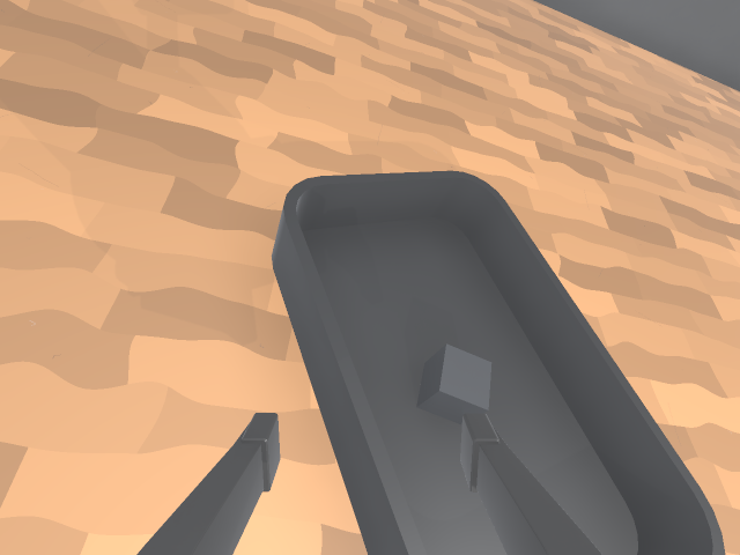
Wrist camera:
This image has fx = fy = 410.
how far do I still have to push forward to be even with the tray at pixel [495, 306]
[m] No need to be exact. approximately 0.13 meters
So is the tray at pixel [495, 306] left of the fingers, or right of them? right
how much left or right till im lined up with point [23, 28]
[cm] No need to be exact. left by 23 centimeters
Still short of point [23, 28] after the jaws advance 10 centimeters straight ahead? yes
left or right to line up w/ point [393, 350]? right
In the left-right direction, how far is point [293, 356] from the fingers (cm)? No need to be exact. left by 4 centimeters
